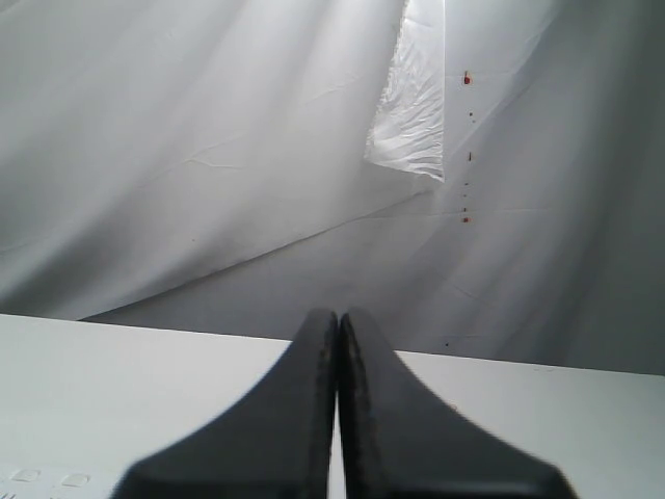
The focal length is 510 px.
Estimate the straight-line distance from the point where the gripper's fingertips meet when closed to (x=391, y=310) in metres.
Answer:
0.94

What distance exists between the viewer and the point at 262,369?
656 mm

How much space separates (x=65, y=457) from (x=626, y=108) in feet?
3.22

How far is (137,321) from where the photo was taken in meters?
1.09

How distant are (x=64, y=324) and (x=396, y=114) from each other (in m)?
0.61

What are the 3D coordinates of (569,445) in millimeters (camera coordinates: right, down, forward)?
(242, 222, 526)

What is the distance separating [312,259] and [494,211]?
0.36 m

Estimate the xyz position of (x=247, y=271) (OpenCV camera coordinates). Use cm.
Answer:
(-17.0, 9.1, 103.8)

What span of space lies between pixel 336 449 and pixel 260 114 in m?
0.88

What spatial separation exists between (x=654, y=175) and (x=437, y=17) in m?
0.48

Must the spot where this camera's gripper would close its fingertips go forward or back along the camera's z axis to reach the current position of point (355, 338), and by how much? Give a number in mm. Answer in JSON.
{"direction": "back", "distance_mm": 21}

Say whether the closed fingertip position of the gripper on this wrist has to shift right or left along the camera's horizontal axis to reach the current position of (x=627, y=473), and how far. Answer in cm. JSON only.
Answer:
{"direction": "right", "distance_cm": 27.6}

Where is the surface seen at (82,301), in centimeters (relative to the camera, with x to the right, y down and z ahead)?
(-51.7, 15.6, 107.3)

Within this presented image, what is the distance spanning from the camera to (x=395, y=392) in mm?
79

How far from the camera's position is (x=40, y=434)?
511mm

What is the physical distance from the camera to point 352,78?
0.92 metres

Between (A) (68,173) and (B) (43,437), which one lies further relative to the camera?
(A) (68,173)

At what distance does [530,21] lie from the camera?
0.89 meters

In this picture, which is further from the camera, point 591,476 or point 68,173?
point 68,173

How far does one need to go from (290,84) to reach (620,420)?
706 millimetres

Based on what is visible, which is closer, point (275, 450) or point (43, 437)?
point (275, 450)

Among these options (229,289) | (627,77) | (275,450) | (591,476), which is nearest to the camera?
(275,450)

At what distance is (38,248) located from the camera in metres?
1.04

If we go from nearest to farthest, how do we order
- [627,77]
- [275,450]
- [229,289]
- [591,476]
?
[275,450] → [591,476] → [627,77] → [229,289]

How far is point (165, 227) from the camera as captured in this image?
101.5 cm

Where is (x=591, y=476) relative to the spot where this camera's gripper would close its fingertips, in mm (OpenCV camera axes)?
(240, 198, 360)

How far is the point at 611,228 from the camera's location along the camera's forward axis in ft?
3.16
